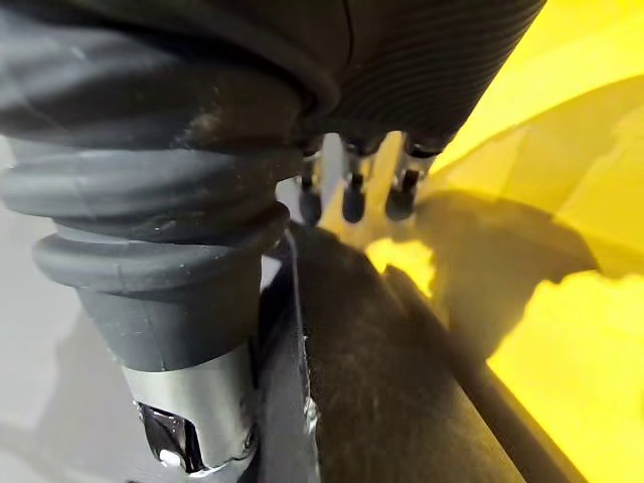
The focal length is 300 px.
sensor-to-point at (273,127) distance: 6cm
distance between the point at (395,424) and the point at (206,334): 5cm
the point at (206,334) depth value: 7cm
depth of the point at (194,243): 6cm
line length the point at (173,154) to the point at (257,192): 2cm
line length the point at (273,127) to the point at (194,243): 3cm
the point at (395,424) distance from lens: 8cm
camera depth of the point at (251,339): 9cm
